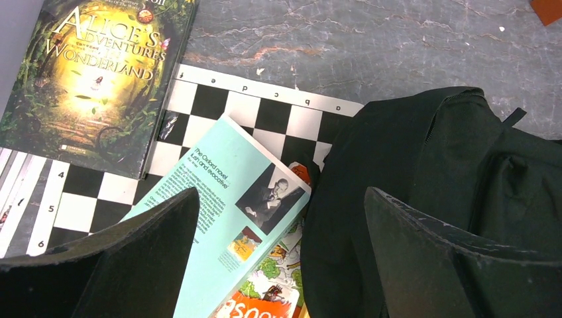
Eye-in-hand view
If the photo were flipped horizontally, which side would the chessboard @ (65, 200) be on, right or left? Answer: Right.
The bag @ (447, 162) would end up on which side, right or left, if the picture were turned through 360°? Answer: Right.
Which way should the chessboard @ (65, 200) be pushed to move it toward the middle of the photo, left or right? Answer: Right.
